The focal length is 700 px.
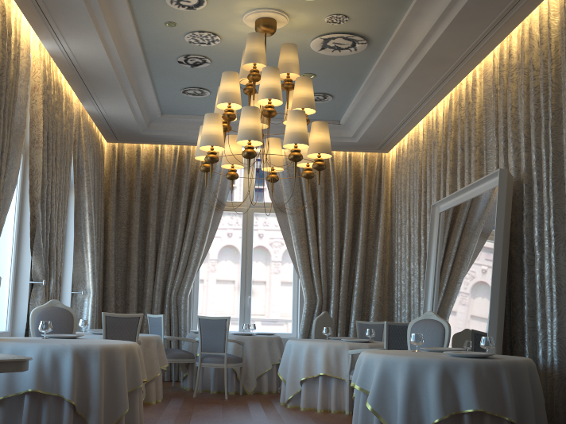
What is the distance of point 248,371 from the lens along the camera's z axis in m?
10.2

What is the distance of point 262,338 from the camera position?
1046 centimetres

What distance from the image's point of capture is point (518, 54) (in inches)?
298

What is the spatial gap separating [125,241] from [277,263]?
7401mm

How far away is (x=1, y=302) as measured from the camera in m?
8.24

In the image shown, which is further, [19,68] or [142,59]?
[142,59]

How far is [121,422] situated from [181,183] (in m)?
6.65

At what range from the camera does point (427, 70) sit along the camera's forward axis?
8452mm

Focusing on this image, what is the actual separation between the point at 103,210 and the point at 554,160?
7587 mm

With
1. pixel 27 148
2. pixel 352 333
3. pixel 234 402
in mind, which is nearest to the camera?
pixel 27 148

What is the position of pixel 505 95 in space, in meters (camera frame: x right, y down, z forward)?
(2.38, -1.25, 7.72)

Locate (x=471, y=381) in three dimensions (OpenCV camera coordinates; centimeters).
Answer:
(146, 132, 556)

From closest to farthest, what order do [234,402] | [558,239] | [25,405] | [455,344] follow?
[25,405]
[558,239]
[455,344]
[234,402]

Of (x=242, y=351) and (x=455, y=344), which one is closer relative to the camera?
(x=455, y=344)

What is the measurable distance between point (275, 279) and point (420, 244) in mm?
8609

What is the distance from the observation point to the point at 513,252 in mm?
7245

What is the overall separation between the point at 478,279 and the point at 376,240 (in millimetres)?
5117

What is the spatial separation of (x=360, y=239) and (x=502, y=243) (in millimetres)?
5436

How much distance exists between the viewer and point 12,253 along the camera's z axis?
8234 millimetres

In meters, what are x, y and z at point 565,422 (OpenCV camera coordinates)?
(2.40, 1.79, 6.15)

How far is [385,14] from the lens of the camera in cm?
755

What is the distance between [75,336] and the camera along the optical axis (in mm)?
6778
